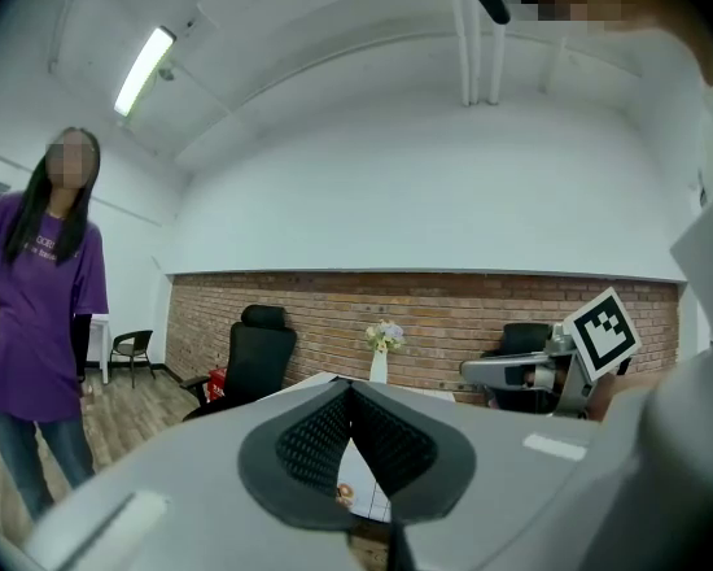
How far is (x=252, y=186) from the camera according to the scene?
166.6 cm

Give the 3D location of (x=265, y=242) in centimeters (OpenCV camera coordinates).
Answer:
(-72.3, -34.6, 143.8)

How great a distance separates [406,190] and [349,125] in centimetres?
91.2

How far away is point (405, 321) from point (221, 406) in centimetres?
131.9

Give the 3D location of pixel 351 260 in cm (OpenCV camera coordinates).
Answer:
(-2.7, -15.2, 116.1)

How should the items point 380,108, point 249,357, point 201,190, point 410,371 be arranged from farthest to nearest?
point 201,190
point 380,108
point 249,357
point 410,371

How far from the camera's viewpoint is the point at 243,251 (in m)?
1.516

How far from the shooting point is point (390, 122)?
50.01 inches

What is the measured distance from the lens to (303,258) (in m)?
1.277

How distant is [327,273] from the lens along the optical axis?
1.357 metres

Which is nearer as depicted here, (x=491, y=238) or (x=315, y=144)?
(x=491, y=238)

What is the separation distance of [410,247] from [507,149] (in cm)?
97.3

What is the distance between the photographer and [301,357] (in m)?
1.305

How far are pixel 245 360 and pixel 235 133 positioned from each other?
2527 millimetres

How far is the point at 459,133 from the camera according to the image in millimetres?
1074

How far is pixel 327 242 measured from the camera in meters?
1.241

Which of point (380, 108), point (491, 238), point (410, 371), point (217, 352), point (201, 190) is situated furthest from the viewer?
point (201, 190)

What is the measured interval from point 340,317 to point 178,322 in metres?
2.378

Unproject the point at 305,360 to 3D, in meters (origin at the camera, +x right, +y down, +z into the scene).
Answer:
(-0.356, 0.524, 1.292)

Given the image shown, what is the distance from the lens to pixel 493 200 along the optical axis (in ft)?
3.101

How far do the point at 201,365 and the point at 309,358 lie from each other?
4.777 feet

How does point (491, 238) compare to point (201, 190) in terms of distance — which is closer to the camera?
point (491, 238)

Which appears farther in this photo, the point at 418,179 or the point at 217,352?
the point at 217,352
